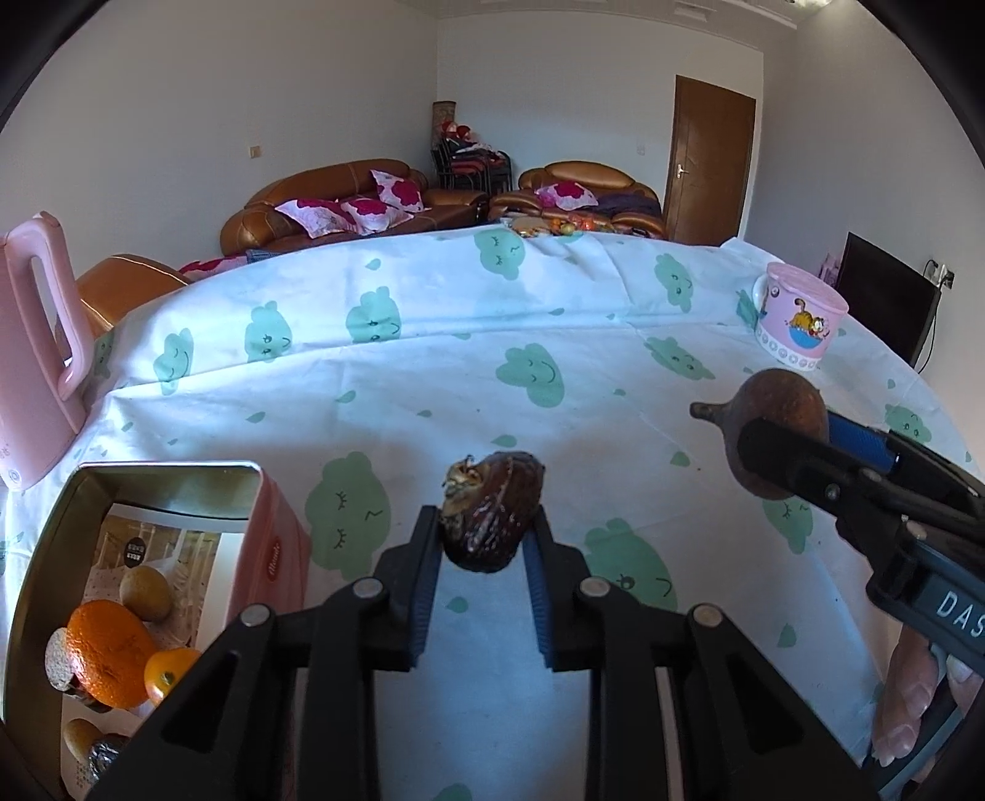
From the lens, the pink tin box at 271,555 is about 11.4 cm away.
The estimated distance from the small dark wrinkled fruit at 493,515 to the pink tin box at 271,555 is 8.2 cm.
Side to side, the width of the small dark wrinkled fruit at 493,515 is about 2.7 cm.
